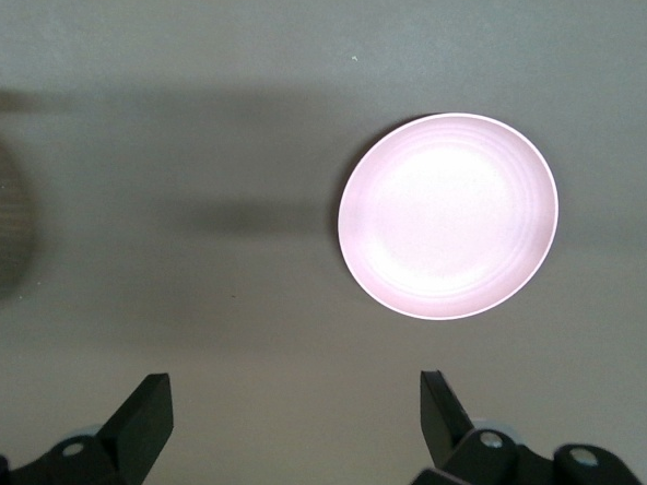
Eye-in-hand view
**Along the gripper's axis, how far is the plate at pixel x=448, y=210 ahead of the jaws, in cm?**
About 23.5cm.

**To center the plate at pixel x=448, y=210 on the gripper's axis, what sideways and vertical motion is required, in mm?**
Right: 129mm, up: 47mm.

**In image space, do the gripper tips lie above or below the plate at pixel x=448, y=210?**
Below.

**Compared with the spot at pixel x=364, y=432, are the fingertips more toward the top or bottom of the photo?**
Top.

